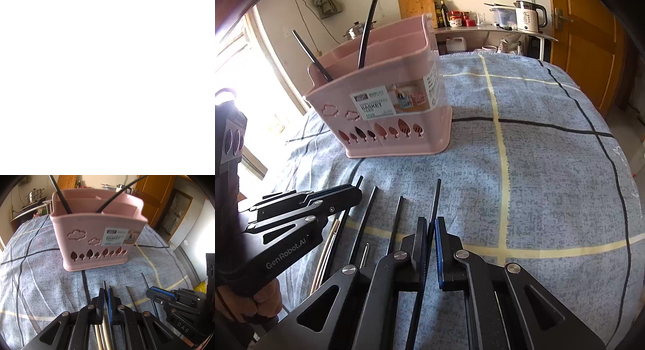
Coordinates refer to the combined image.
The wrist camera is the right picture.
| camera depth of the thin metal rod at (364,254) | 13 cm |
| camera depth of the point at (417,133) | 17 cm |
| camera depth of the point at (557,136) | 15 cm |
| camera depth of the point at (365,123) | 16 cm |
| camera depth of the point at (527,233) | 11 cm |
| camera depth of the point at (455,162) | 17 cm |
